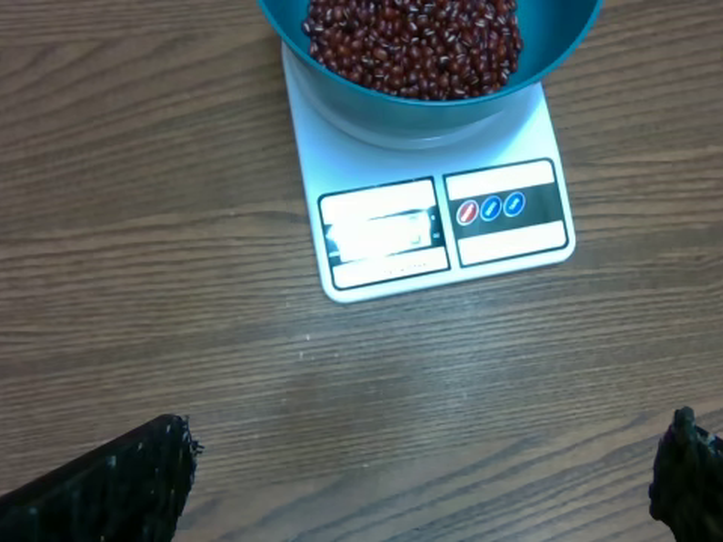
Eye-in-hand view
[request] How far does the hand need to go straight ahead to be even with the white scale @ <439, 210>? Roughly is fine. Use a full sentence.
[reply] The gripper's remaining advance to be level with the white scale @ <439, 210> is 20 cm.
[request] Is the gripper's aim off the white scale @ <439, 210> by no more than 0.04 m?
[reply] Yes.
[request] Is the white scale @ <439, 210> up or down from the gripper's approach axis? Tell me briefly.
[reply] It's down.
